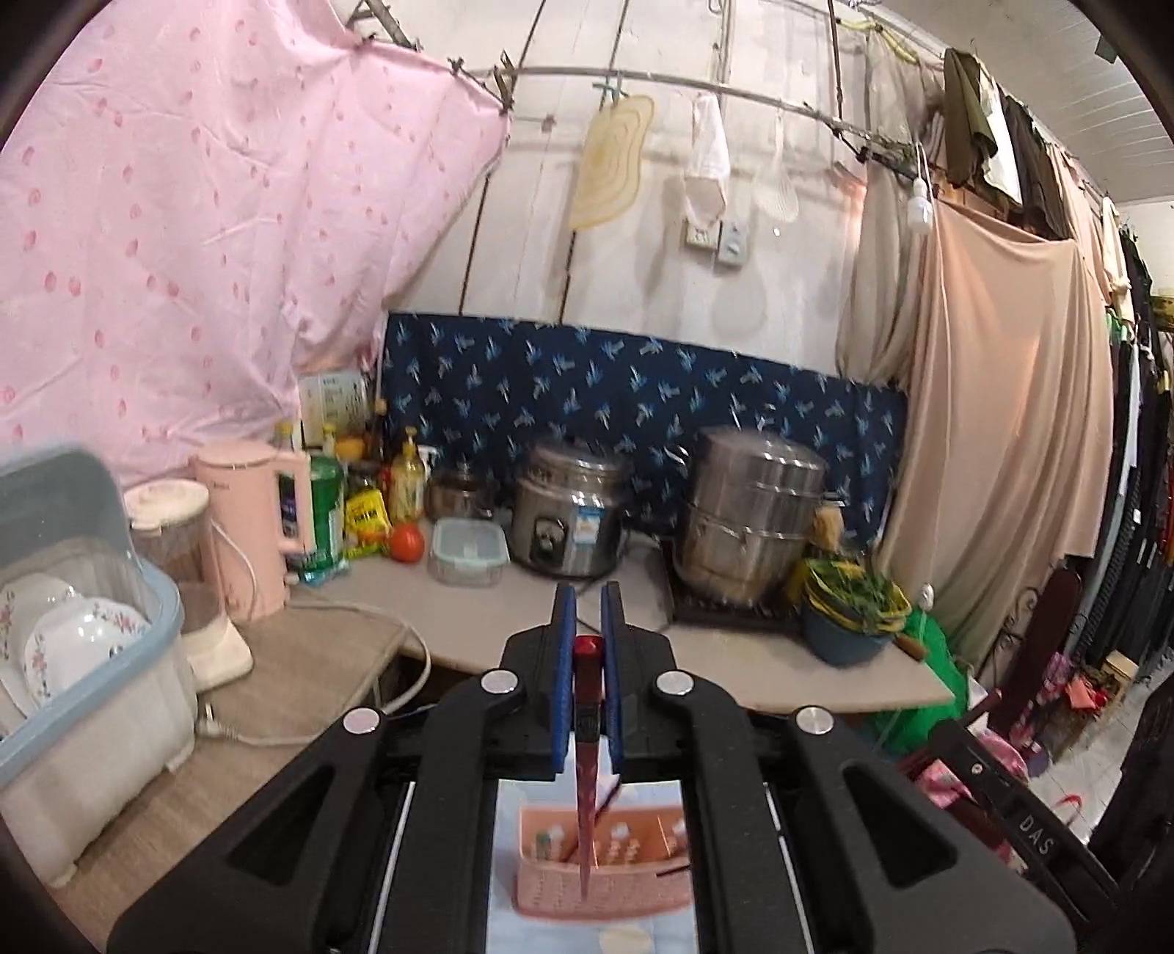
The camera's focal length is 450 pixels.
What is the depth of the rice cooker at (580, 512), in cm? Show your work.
Actual size ≈ 22.5 cm
Edges: (514, 505), (622, 518)
Apparent size = √((622 - 514)² + (518 - 505)²) = 109 px
Depth = focal length × actual size / apparent size = 450 × 22.5 / 109 = 92.9 cm
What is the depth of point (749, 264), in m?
1.114
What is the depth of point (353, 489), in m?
0.899
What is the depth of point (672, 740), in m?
0.065
